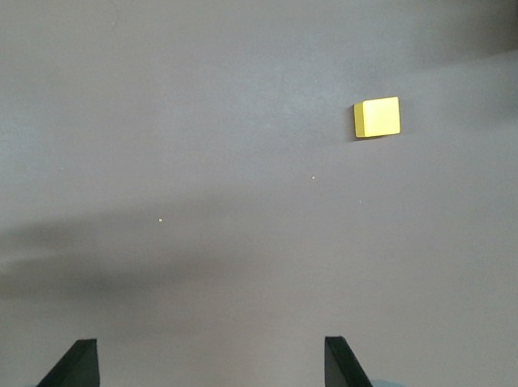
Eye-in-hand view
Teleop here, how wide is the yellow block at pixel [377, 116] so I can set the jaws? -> Around 5.8 cm, I'd say.
